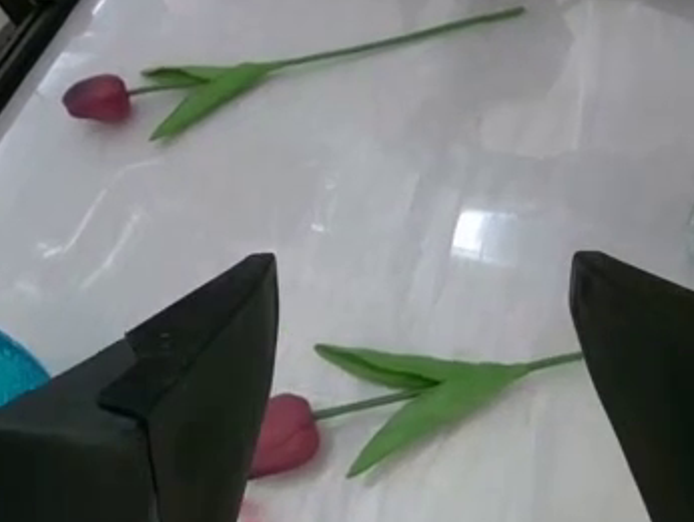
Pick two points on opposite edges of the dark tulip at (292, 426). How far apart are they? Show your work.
Real span: about 3.6 cm
Endpoints: (280, 472), (300, 398)
Apparent span = sqrt((300 - 280)^2 + (472 - 398)^2) = 77 px
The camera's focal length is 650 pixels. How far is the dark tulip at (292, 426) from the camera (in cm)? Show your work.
Depth = focal length * real span / apparent span = 650 * 3.6 / 77 = 30.4 cm
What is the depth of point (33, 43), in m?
0.549
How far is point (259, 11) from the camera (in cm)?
52.7
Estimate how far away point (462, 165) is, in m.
0.411
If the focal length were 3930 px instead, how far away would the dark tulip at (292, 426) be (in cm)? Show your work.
Depth = focal length * real span / apparent span = 3930 * 3.6 / 77 = 183.7 cm
